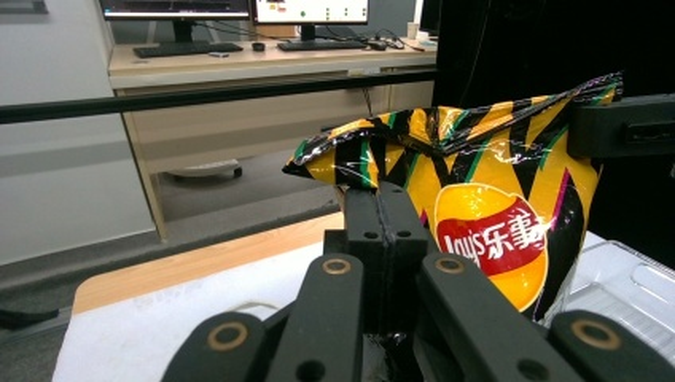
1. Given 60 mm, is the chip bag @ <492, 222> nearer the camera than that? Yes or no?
No
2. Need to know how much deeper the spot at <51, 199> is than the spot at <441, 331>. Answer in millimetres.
1183
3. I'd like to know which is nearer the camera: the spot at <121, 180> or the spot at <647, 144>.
spot at <647, 144>
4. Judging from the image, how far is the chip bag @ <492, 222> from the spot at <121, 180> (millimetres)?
1503
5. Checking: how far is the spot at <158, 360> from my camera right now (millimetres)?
384
